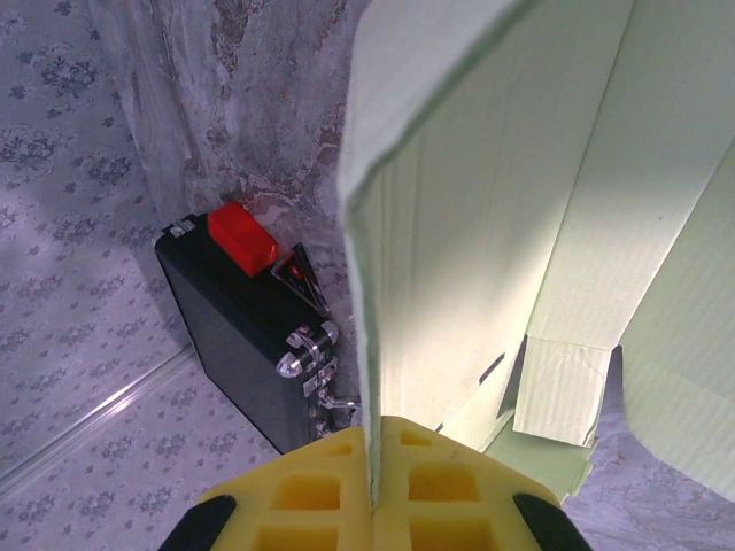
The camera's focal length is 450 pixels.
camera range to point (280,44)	24.7 centimetres
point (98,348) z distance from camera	69.2 centimetres
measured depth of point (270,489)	6.7 centimetres
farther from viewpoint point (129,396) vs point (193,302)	Point (129,396)
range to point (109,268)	61.2 centimetres
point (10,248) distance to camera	49.2 centimetres
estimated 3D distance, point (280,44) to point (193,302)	27.9 centimetres
